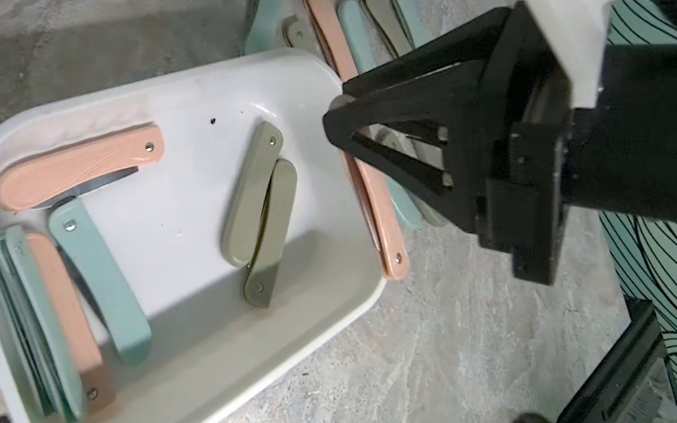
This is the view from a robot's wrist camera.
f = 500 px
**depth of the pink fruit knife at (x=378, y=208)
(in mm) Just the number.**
354

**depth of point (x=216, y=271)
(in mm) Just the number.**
328

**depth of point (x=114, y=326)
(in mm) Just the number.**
274

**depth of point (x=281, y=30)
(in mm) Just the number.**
390

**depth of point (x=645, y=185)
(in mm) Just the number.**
193

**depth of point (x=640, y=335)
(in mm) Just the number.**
743

